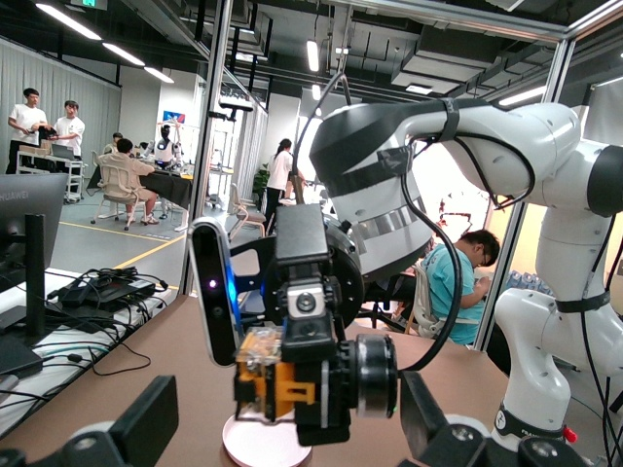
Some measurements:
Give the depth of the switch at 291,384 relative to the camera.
15.8cm
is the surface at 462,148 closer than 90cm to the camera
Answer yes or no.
yes
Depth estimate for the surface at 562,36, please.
128.5cm
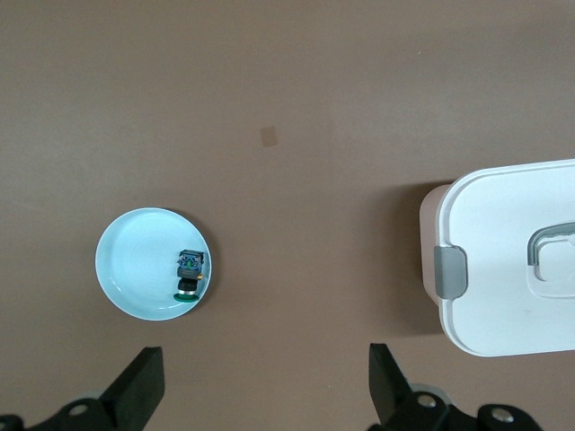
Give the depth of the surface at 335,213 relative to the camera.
56.2cm
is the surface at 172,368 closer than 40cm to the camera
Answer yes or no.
no
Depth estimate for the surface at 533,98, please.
54.1cm
